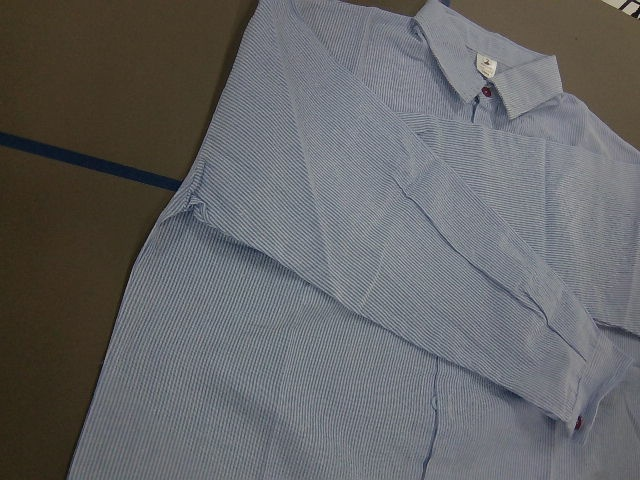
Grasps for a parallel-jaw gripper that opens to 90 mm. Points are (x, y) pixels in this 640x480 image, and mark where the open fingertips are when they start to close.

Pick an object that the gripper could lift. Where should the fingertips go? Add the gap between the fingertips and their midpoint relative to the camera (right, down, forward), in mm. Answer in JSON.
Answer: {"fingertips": [[149, 211], [184, 230]], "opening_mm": 29, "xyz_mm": [-118, -17, 359]}

